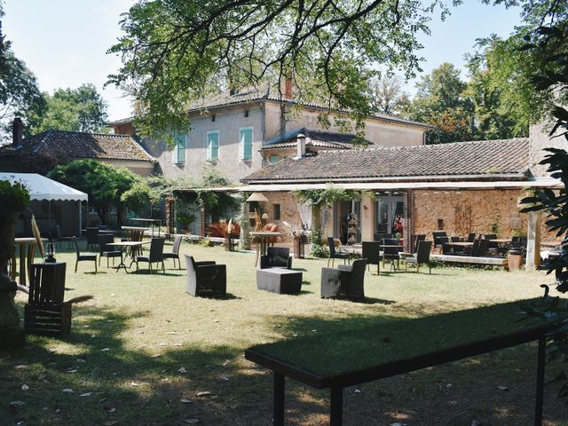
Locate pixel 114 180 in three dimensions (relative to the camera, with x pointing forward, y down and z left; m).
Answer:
(26.30, -1.53, 8.00)

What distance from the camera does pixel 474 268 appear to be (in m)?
15.2

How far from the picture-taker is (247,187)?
21531mm

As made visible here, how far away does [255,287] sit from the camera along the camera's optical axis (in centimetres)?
1122

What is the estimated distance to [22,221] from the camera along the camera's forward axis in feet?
78.9

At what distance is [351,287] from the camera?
9820 millimetres

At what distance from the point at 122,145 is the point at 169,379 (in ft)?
92.3

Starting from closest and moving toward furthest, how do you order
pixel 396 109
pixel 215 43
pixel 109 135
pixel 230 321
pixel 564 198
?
1. pixel 564 198
2. pixel 230 321
3. pixel 215 43
4. pixel 109 135
5. pixel 396 109

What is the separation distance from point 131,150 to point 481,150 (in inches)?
780

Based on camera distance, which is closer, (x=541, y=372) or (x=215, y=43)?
(x=541, y=372)

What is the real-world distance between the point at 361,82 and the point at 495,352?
227 inches

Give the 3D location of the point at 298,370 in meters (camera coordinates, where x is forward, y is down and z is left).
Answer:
(2.95, 0.84, -0.08)

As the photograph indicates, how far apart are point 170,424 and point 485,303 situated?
275 inches

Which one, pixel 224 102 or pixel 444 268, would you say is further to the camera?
pixel 224 102

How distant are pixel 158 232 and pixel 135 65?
16.8 meters

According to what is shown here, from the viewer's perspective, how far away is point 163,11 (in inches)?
333

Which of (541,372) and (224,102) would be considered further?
(224,102)

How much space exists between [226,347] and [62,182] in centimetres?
2191

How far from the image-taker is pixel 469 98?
121ft

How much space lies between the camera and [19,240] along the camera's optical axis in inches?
379

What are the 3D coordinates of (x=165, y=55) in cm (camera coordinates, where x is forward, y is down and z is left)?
(957, -271, 204)

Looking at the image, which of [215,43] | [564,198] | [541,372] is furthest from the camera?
[215,43]

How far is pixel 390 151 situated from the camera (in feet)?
70.7
